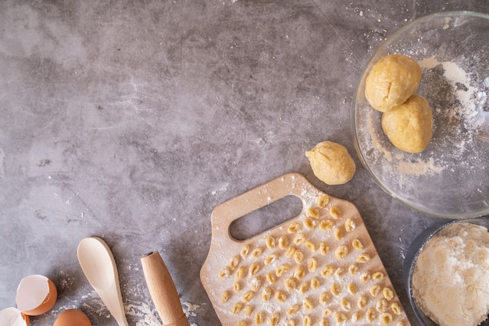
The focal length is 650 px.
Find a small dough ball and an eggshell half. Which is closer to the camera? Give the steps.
Small dough ball: at (409, 125), depth ≈ 66.8 cm
Eggshell half: at (36, 295), depth ≈ 74.0 cm
Comparison: 66.8 < 74.0
Closer to the camera: small dough ball
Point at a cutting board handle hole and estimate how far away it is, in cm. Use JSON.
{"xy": [265, 217], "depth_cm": 74.5}
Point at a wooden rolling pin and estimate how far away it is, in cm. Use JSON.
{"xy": [163, 290], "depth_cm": 71.3}
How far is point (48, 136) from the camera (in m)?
0.76
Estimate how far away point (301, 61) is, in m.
0.73
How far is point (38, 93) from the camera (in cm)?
76.3
